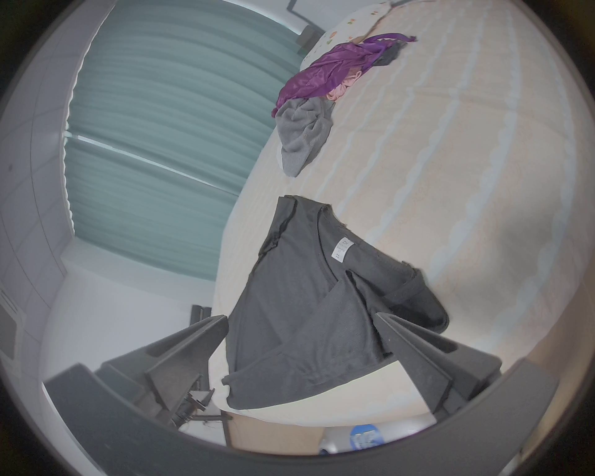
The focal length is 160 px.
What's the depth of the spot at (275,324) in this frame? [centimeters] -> 28.2 cm
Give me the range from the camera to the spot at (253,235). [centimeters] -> 57.6 cm
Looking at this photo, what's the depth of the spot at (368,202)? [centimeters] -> 20.0 cm
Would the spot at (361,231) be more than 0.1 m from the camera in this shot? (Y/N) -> Y
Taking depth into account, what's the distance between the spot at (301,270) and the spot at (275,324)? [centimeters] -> 12.2 cm
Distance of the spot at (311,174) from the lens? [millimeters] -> 347 mm
